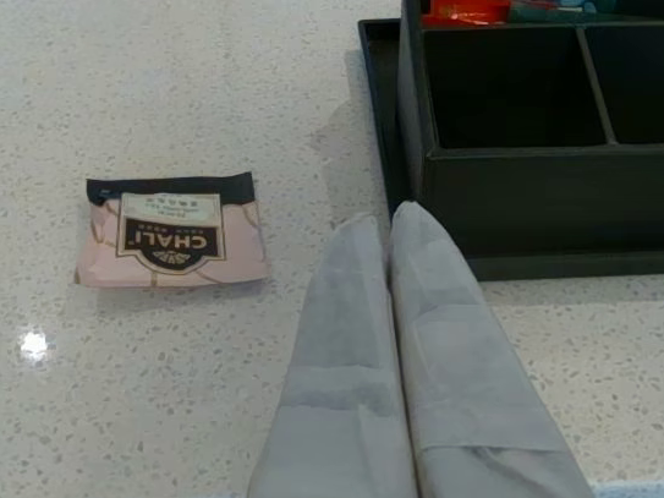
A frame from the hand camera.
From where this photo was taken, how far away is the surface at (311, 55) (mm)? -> ~545 mm
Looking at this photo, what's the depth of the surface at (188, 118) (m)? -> ~0.488 m
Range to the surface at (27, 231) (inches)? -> ~16.1 in
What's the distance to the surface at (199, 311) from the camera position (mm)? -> ~365 mm
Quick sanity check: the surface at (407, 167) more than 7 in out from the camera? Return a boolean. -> true
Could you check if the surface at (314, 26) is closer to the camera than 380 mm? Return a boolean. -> false
